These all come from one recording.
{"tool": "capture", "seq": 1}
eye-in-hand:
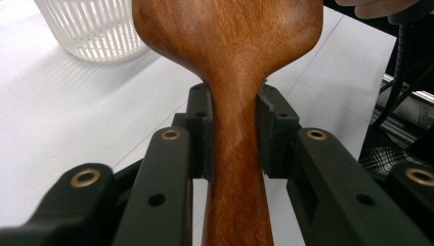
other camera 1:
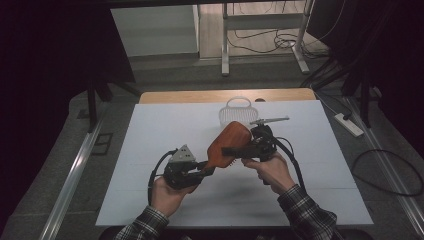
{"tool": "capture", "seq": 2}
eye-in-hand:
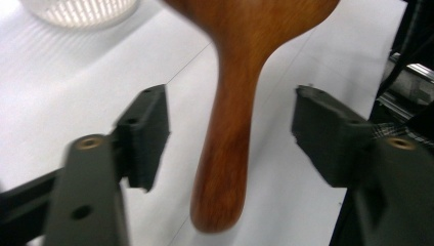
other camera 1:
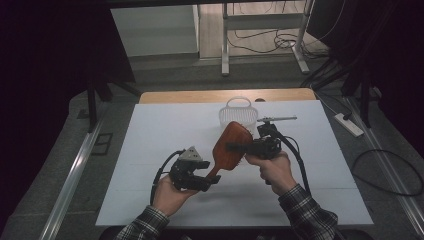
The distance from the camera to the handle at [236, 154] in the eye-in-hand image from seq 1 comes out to 94 millimeters.
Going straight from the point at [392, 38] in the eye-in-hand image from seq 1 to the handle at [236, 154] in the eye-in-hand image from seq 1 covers 499 millimeters.
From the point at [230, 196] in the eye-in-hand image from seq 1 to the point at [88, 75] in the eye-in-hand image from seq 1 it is 245 millimeters.
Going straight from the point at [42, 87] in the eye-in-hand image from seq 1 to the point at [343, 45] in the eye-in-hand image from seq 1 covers 444 millimeters.
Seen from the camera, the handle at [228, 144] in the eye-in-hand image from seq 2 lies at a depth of 100 millimeters.
